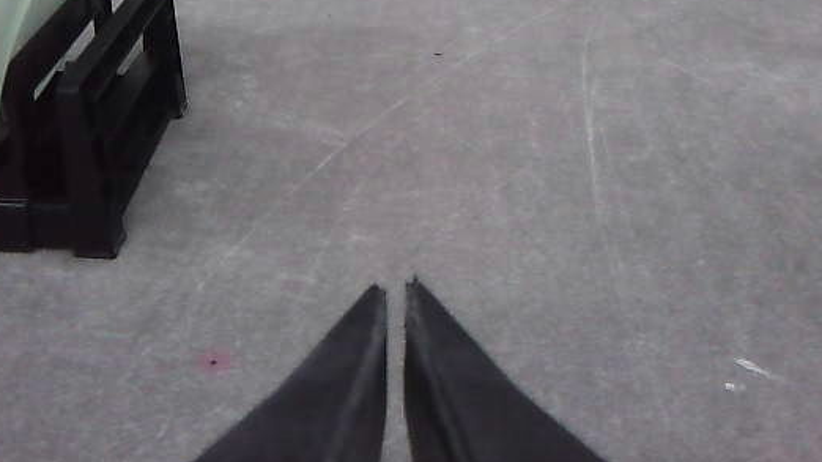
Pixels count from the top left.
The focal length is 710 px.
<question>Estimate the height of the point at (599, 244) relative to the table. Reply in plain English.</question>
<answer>The point at (599, 244) is 0 millimetres above the table.</answer>
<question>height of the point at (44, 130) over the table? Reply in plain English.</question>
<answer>Measured up from the table, the point at (44, 130) is at 47 millimetres.</answer>
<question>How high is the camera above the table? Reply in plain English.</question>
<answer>The lens's height over the table is 207 millimetres.</answer>
